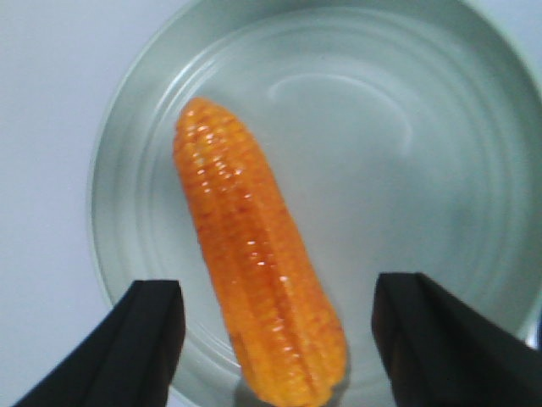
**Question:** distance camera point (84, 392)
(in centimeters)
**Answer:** The depth is 7.0 centimetres.

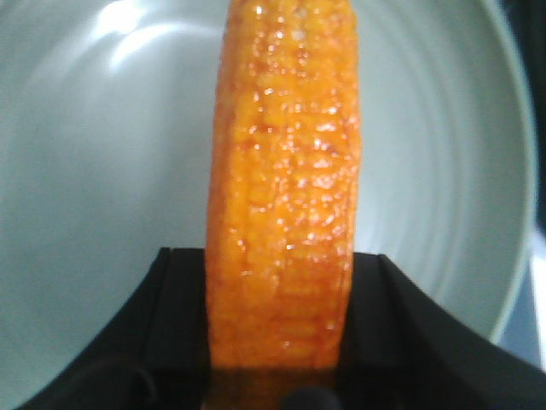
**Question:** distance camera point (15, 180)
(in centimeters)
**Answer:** The depth is 13.7 centimetres.

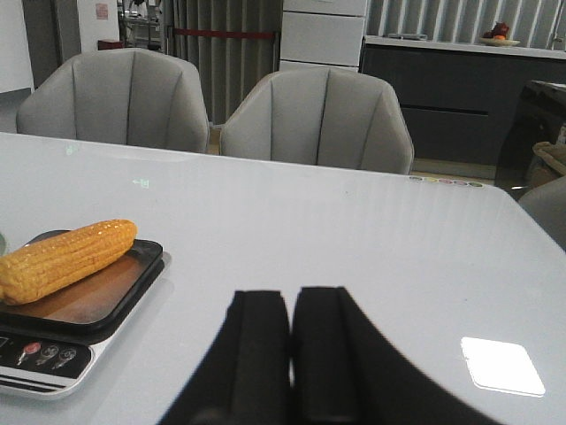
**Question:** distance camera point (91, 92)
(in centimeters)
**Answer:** The depth is 119.9 centimetres.

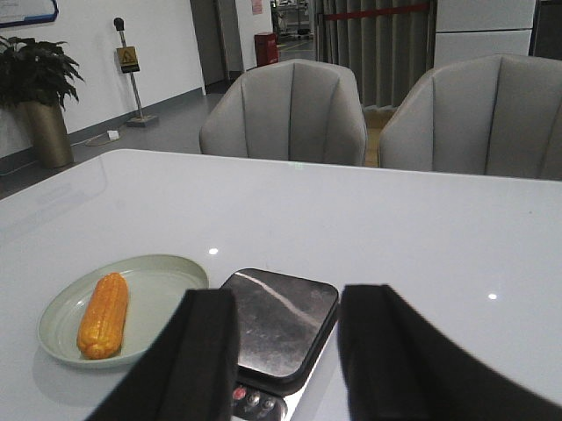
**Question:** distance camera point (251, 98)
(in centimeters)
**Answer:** The depth is 128.8 centimetres.

